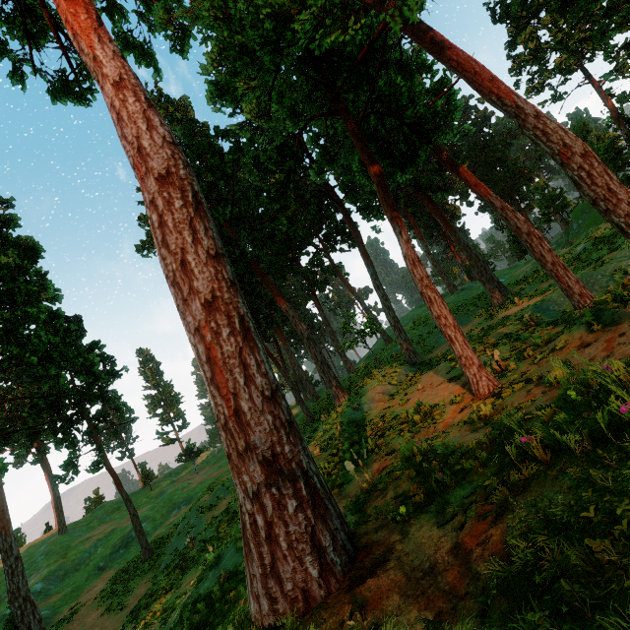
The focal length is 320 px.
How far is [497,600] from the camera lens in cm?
246

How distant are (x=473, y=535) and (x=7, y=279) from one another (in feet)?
84.4

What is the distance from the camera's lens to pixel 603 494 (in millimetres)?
2477

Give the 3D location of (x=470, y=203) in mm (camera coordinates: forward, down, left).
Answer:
(66750, -23675, -32854)

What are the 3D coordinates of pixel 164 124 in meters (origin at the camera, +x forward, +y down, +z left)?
(6.07, -3.67, 2.89)

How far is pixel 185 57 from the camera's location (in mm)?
16125

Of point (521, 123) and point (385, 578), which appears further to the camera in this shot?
point (521, 123)

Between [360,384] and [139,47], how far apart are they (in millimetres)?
21677

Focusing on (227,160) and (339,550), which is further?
(227,160)

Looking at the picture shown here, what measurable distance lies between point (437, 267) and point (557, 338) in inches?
1485

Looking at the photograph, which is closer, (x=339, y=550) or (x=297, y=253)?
(x=339, y=550)

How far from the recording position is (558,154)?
23.9 feet

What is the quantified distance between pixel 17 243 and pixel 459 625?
1099 inches

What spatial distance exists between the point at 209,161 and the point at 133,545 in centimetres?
4150

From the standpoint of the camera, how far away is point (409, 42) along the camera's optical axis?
12117 millimetres

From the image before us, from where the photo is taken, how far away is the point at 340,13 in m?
9.49

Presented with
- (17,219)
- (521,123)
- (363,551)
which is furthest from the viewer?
(17,219)

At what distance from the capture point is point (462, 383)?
11.9m

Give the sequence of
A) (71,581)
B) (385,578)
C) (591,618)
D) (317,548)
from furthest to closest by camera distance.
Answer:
(71,581), (317,548), (385,578), (591,618)

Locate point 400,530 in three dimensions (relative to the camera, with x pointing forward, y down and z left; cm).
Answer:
(418, 286, -113)

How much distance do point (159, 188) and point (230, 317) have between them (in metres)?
2.67

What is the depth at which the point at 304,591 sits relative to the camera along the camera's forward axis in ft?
11.6

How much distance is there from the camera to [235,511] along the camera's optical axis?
22.1 meters
